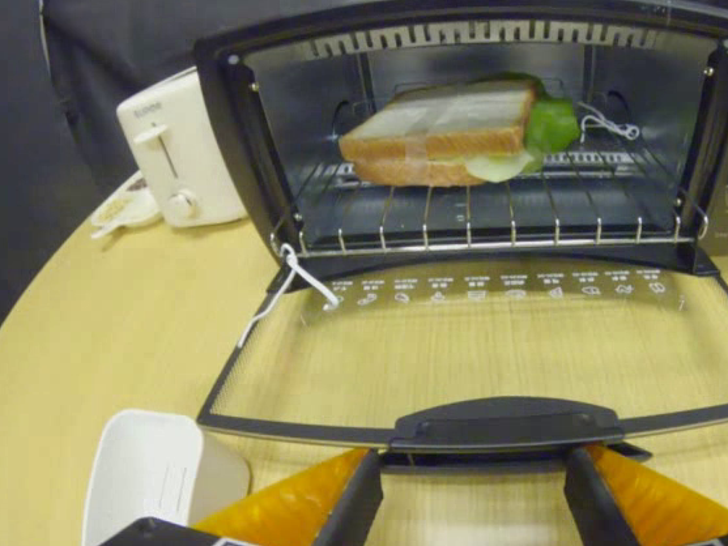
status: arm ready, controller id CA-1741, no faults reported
Could you estimate how far the white toaster near (181,149) is from the camera?
Answer: 31 cm
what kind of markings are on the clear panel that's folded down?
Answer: it has a row of small white icons with tiny white text above them.
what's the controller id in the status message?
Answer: the controller id is CA-1741.
Depth to the point at (332,13), please.
Answer: 15 cm
The sandwich near (448,136) and the lowered toaster oven door near (501,358): distance?
Answer: 13 cm
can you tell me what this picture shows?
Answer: an open toaster oven with a sandwich on its rack sits on a light wood table, with a white toaster and a white container nearby and two orange and black gripper fingers at the bottom.
